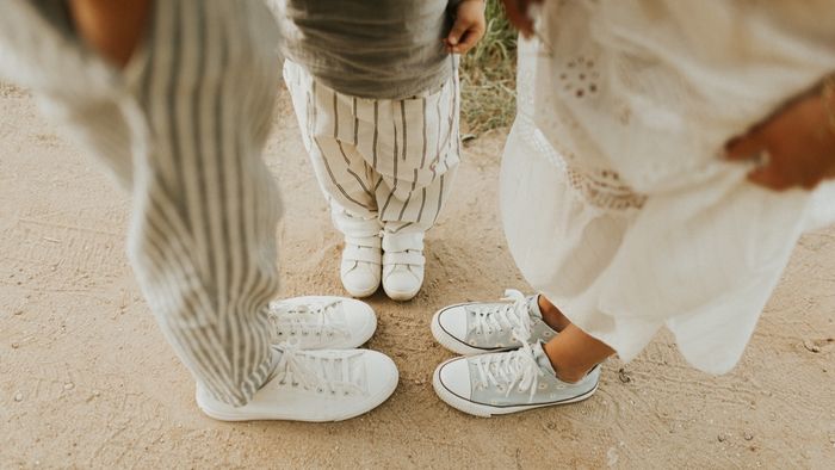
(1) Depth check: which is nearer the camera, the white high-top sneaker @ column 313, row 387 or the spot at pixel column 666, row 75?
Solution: the spot at pixel column 666, row 75
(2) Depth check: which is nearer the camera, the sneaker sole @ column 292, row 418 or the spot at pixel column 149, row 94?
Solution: the spot at pixel column 149, row 94
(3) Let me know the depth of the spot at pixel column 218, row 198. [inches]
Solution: around 28.3 in
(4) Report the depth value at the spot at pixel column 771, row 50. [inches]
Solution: around 26.5 in
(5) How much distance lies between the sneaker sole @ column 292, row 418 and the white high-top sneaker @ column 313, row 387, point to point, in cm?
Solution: around 5.3 cm
